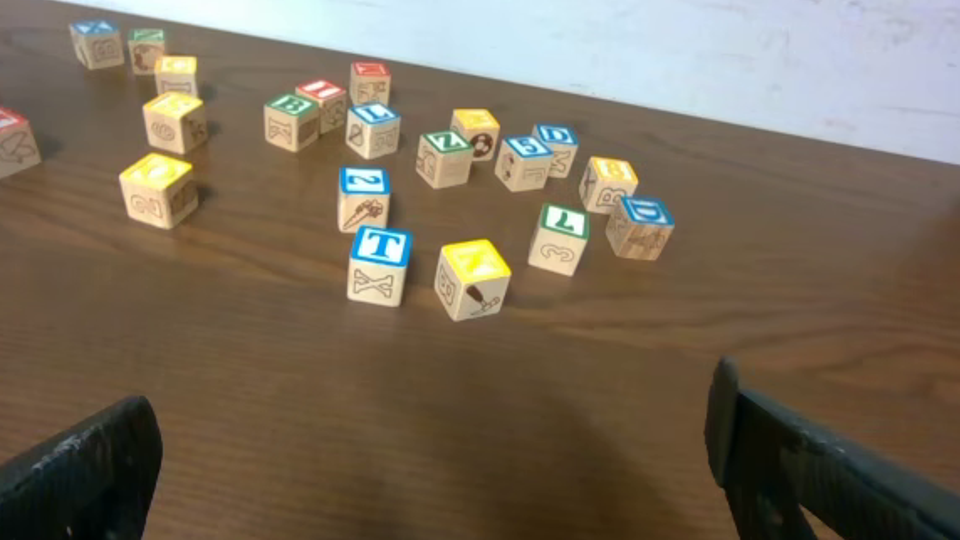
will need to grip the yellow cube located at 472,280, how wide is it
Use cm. 4.3
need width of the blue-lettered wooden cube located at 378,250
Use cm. 3.0
